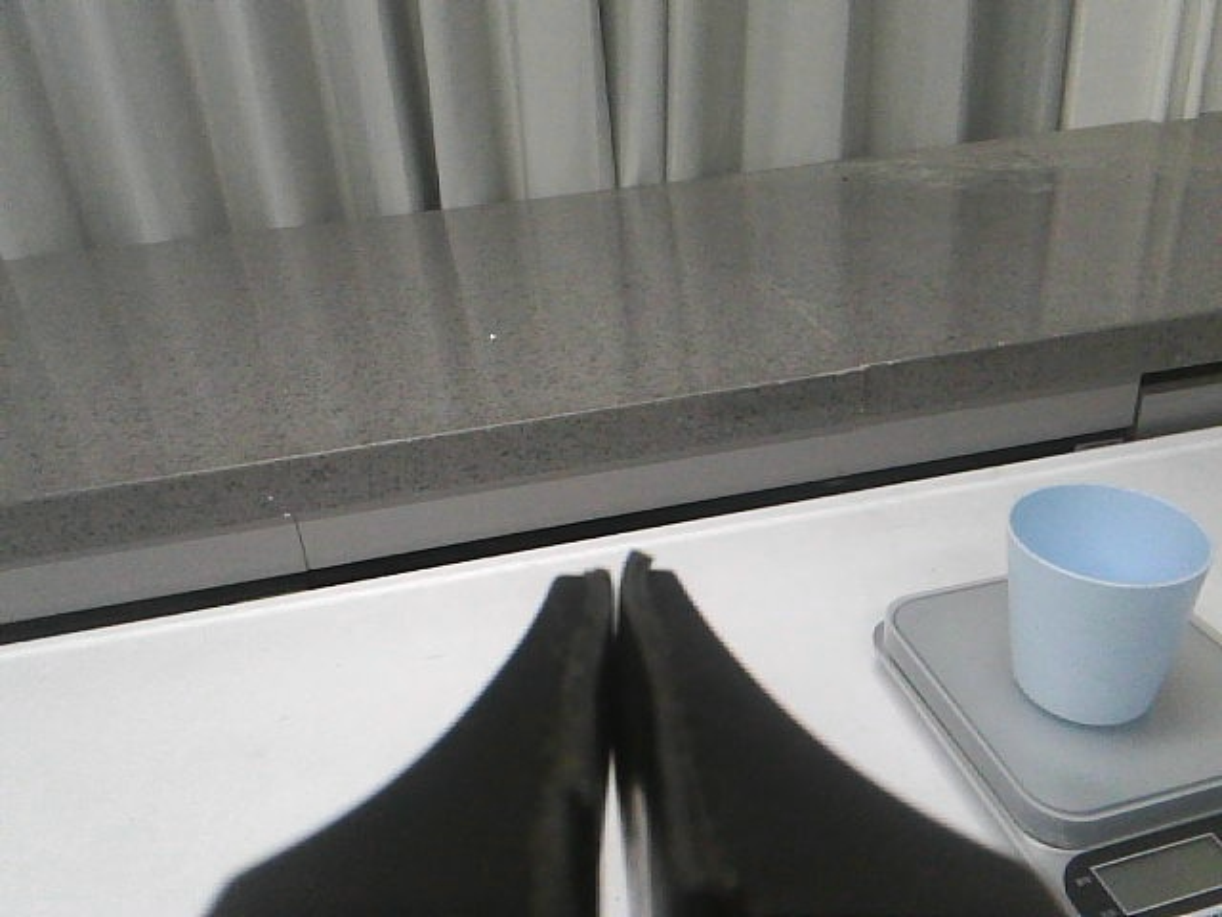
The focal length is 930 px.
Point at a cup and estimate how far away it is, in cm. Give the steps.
Location: (1106, 602)
Opposite edges: (1110, 486), (1110, 726)
Size in the image = 726 − 486 = 240 px
Real size ≈ 10.2 cm
Depth = focal length × real size ÷ size in the image = 930 × 10.2 ÷ 240 = 39.5 cm
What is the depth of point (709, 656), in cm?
9.1
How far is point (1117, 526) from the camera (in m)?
0.42
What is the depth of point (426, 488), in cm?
59.1
